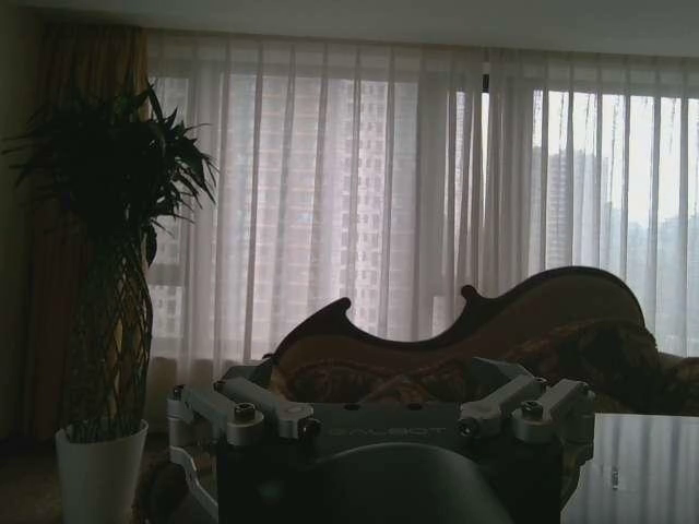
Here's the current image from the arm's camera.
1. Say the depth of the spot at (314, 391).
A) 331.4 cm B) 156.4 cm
B
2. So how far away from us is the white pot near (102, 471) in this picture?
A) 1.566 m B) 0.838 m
A
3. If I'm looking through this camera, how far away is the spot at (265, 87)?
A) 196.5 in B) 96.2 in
B
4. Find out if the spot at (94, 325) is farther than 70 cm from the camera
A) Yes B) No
A
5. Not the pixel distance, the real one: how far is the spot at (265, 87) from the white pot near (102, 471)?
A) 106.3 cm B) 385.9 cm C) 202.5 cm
C
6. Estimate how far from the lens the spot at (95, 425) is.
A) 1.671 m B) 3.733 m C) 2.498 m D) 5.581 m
A
